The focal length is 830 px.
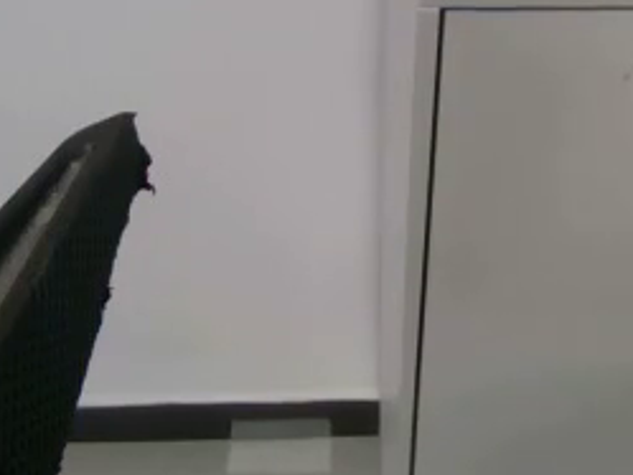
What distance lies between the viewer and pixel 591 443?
452 mm

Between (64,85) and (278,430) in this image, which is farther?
(278,430)

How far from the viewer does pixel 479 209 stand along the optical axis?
0.319m

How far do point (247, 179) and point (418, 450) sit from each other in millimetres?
238

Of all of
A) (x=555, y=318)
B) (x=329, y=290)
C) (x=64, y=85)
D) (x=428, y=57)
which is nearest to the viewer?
(x=428, y=57)

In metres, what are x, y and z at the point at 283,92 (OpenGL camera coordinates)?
(-0.022, 0.096, -0.545)

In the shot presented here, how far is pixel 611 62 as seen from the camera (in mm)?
272

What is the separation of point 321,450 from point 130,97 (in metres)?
0.406

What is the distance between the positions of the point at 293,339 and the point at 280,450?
14.3cm

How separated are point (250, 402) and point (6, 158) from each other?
319mm

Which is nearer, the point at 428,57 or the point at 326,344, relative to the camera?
the point at 428,57

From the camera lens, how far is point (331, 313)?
2.291 ft

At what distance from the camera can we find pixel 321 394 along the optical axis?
0.777m

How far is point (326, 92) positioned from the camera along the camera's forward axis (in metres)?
0.544

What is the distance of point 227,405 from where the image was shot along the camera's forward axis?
0.779 meters

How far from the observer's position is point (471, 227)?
325 mm

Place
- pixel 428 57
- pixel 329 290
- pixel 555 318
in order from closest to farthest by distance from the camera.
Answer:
pixel 428 57
pixel 555 318
pixel 329 290

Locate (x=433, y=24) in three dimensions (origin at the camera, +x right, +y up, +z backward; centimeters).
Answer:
(3.7, 6.9, -25.9)

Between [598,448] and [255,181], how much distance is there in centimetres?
29.1

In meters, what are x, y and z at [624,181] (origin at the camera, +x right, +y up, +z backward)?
(0.119, 0.022, -0.312)

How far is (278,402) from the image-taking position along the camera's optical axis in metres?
0.778

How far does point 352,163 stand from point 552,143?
294mm
